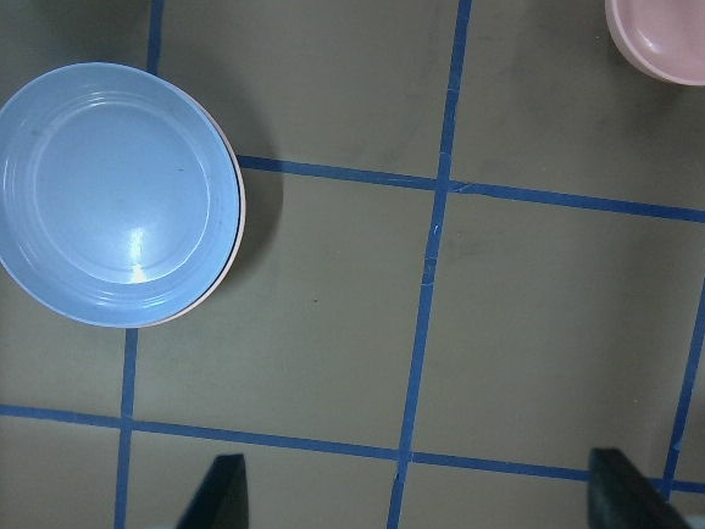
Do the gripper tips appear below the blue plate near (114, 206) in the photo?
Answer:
Yes.
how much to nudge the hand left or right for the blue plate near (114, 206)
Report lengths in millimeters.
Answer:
Left by 227 mm.
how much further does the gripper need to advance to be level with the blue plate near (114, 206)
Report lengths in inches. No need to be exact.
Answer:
12 in.
